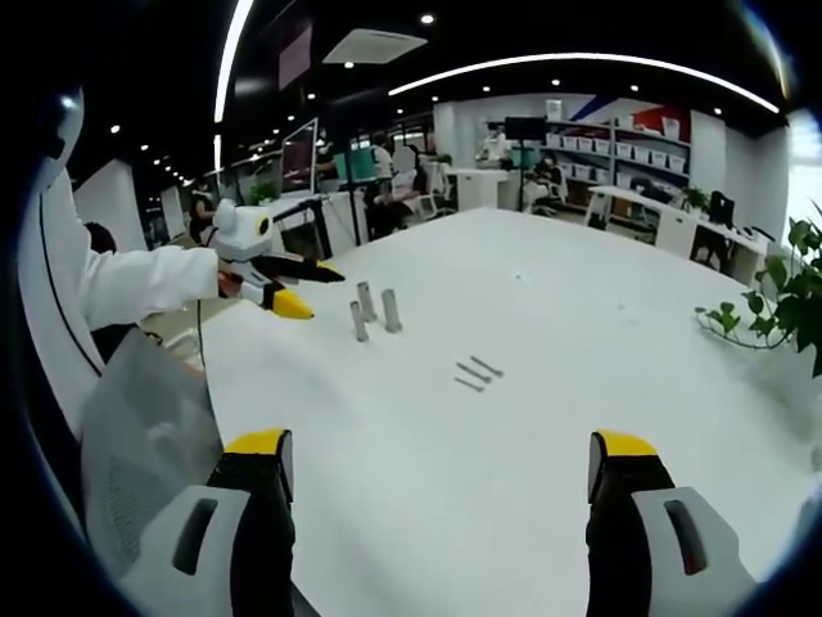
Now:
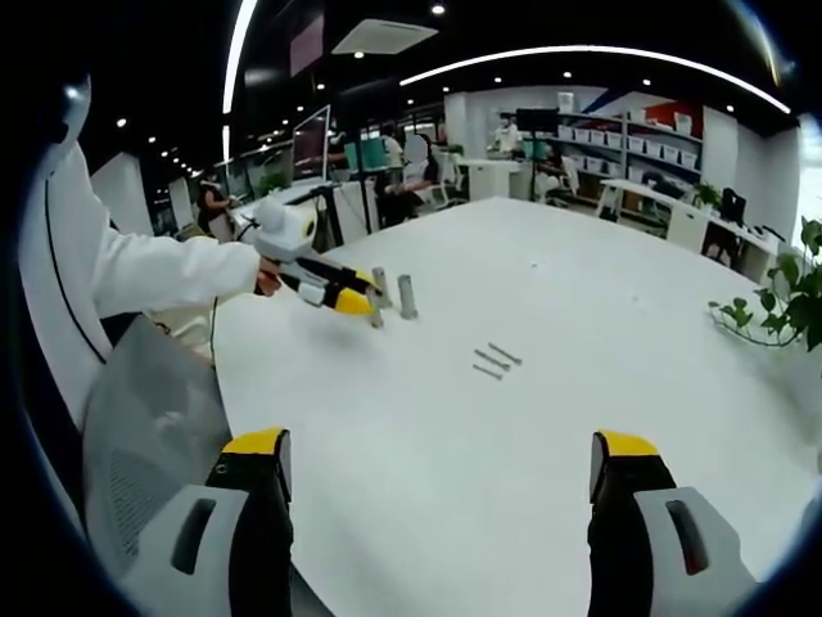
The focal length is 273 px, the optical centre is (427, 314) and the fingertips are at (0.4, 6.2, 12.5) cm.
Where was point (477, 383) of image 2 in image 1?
[460, 396]
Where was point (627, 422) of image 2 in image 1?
[620, 424]
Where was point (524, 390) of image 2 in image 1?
[508, 400]
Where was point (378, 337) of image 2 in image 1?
[363, 350]
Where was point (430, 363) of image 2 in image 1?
[414, 375]
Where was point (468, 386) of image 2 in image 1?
[451, 398]
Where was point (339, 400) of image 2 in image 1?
[326, 411]
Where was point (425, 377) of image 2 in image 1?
[409, 389]
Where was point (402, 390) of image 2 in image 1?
[387, 401]
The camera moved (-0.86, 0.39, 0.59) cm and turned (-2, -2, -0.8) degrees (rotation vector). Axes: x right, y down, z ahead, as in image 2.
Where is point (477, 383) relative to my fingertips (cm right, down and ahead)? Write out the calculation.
Same point in image 1: (460, 396)
Lens distortion: small
With the camera's turn undone = (460, 396) rotated by (2, 2, 0.8) degrees = (468, 387)
Shift in x = 468 − 477 = -9 px, too small to triangulate
Estimated depth ≈ 29.5 cm
Right of the camera ≈ 5.6 cm
Down from the camera ≈ 7.7 cm
Offset = (right, down, depth) − fingertips = (5.6, 7.7, 29.5) − (0.4, 6.2, 12.5) = (5.2, 1.5, 17.0) cm
Would closing now pinch that exact spot? no
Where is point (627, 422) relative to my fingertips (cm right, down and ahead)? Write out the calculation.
Same point in image 1: (620, 424)
Lens distortion: too large to triangulate
Estimated depth ≈ 21.7 cm
Right of the camera ≈ 21.3 cm
Down from the camera ≈ 11.5 cm
Offset = (right, down, depth) − fingertips = (21.3, 11.5, 21.7) − (0.4, 6.2, 12.5) = (20.9, 5.3, 9.2) cm
Would closing now pinch that exact spot? no
